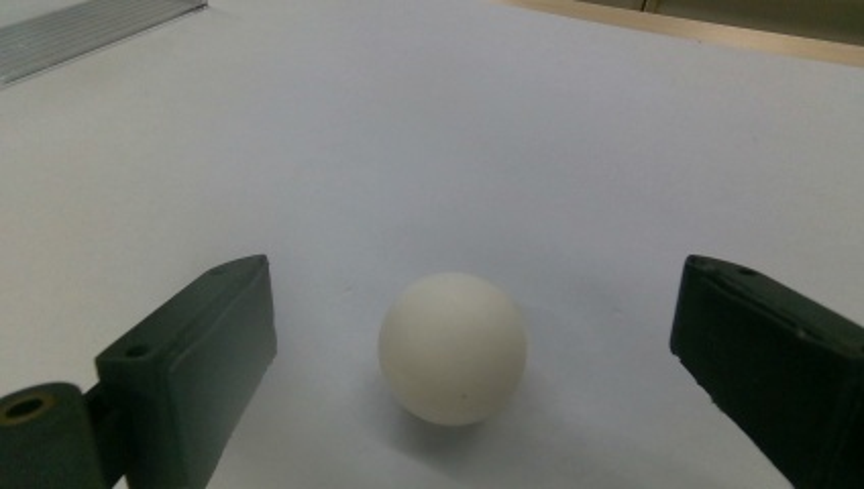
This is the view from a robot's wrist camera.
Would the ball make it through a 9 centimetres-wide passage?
yes
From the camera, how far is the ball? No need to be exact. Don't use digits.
eleven centimetres
